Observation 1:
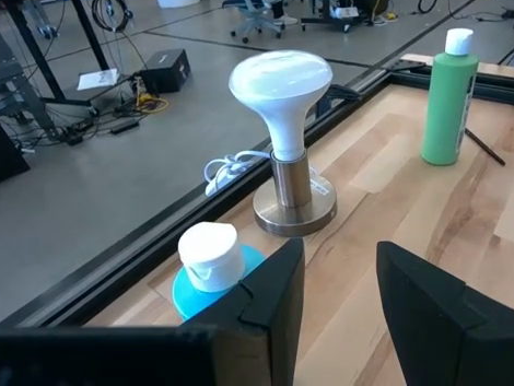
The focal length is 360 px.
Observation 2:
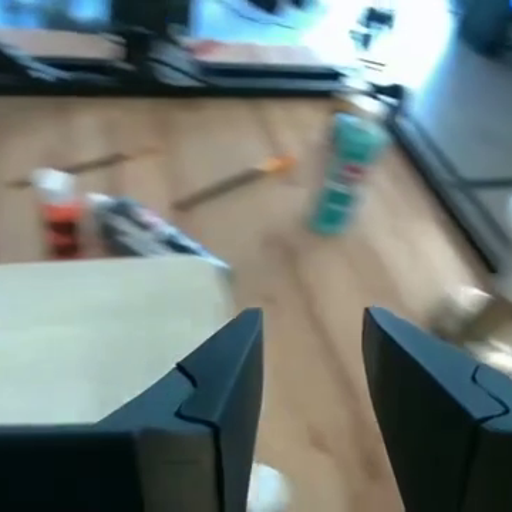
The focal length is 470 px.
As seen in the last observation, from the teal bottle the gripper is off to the left.
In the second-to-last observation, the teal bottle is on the right.
